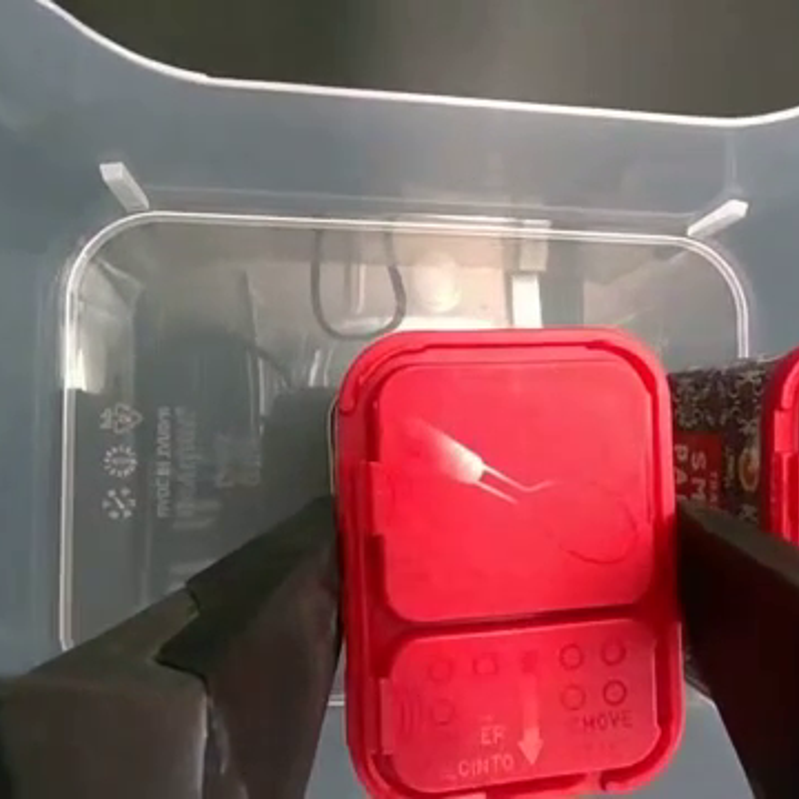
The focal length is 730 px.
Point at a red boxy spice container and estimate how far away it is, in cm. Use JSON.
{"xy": [504, 429], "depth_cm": 9.4}
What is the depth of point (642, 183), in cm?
15.5
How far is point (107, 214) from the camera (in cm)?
15.1
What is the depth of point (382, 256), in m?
0.17
